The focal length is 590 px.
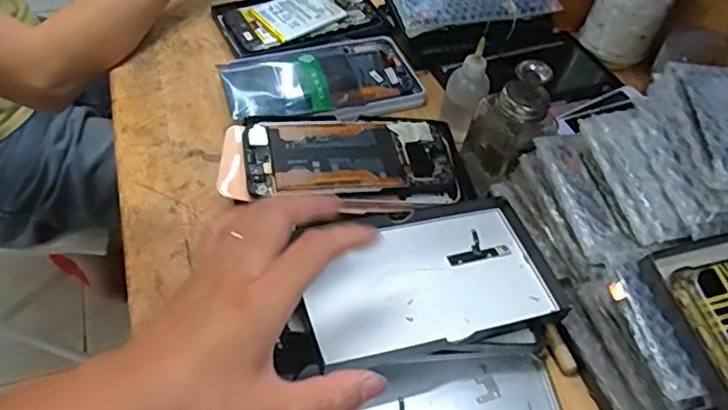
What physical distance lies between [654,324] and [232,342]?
234 mm

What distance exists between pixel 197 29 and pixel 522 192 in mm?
383

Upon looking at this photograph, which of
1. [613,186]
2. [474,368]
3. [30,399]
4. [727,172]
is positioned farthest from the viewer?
[474,368]

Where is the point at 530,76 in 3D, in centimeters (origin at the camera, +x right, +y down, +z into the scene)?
(12.6, -9.8, 44.9)

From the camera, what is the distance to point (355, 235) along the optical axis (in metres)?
0.332

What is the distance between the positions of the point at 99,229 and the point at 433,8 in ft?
1.748

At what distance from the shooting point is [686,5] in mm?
584

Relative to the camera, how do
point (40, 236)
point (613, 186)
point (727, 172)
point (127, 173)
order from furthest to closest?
point (40, 236) > point (127, 173) > point (613, 186) > point (727, 172)

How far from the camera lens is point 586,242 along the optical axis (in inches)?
15.43

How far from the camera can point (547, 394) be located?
415 mm

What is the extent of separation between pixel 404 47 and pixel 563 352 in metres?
0.344

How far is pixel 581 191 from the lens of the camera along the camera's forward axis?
0.396 m

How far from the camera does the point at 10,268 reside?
1112mm

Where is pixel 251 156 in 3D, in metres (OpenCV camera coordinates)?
(-0.089, -0.038, 0.457)

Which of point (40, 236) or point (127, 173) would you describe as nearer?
point (127, 173)

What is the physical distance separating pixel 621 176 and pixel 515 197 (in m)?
0.103

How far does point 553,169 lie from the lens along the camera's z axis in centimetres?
41.3

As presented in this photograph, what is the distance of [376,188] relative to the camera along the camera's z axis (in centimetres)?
46.2

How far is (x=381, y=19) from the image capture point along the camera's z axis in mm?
645

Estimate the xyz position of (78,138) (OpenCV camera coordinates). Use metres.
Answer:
(-0.371, -0.086, 0.746)

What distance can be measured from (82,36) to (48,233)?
323 millimetres

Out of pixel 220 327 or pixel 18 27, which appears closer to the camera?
pixel 220 327
